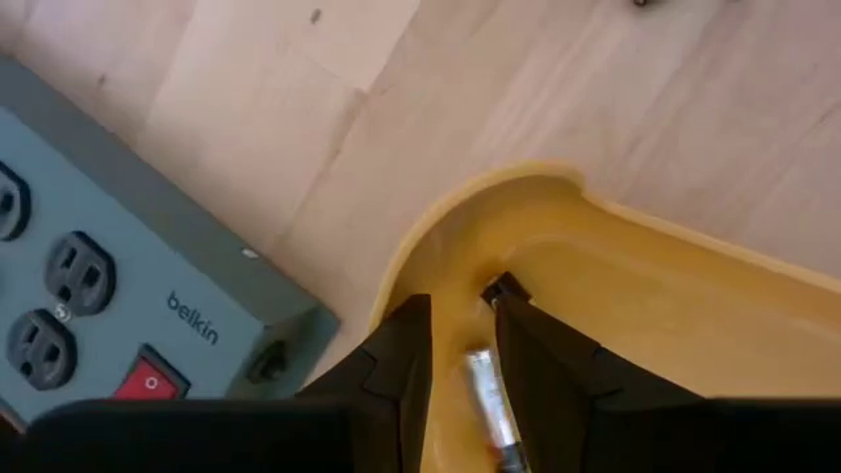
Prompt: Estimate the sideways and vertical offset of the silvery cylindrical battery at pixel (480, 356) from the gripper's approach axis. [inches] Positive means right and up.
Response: [0.4, -1.5]

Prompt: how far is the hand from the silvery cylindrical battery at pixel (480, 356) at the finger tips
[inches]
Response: 2.1

